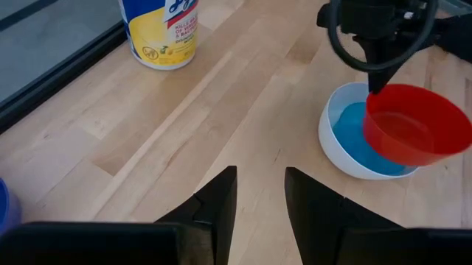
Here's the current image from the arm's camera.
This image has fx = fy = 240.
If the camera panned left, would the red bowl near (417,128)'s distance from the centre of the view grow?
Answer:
Yes.
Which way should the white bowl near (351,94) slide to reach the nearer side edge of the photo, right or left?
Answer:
Right.
